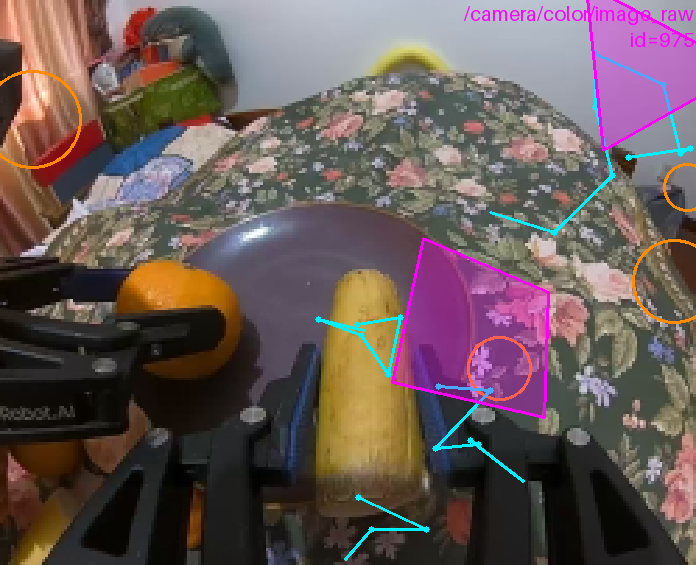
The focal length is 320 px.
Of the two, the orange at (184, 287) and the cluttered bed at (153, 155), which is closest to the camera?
The orange.
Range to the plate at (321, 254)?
210 millimeters.
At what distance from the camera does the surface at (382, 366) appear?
97 millimeters.
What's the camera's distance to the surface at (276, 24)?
1062 millimeters.
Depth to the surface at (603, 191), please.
284 millimeters.
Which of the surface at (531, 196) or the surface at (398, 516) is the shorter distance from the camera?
The surface at (398, 516).
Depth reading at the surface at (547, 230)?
229 millimeters.
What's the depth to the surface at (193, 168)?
754 millimeters.
